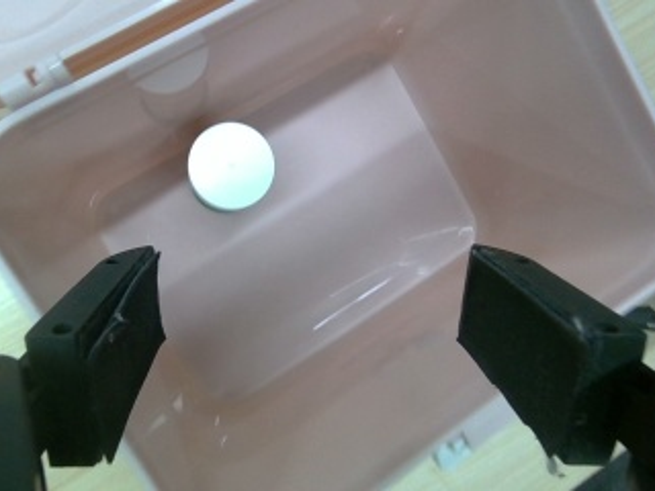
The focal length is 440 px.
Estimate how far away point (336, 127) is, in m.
0.270
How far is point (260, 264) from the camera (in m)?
0.263
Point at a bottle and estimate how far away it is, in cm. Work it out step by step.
Pixel: (230, 166)
Endpoints: (211, 127), (250, 205)
Size in pixels = √((250 - 211)² + (205 - 127)²) = 87 px
True size ≈ 4.0 cm
Distance from the camera = focal length · true size / size in pixels = 440 · 4.0 / 87 = 20.2 cm
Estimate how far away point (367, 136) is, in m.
0.273
